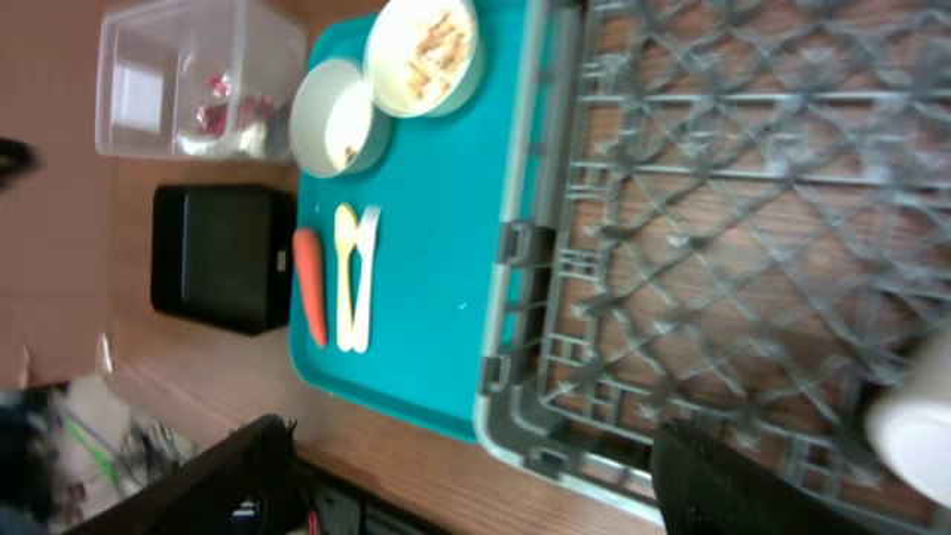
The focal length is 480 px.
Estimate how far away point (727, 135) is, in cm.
33.8
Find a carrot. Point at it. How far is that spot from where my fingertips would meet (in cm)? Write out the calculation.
Where the fingertips would meet: pixel (470, 441), depth: about 9.5 cm
Carrot: pixel (308, 253), depth: about 54.3 cm
Ahead = object depth - fingertip depth = 54.3 - 9.5 = 44.8 cm
Right of the fingertips: about -18.4 cm
Down from the fingertips: about -4.8 cm
Total distance = sqrt(ahead^2 + right^2 + down^2) = sqrt(44.8^2 + (-18.4)^2 + (-4.8)^2) = 48.7 cm
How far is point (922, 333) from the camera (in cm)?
28.4
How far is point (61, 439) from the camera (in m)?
2.999
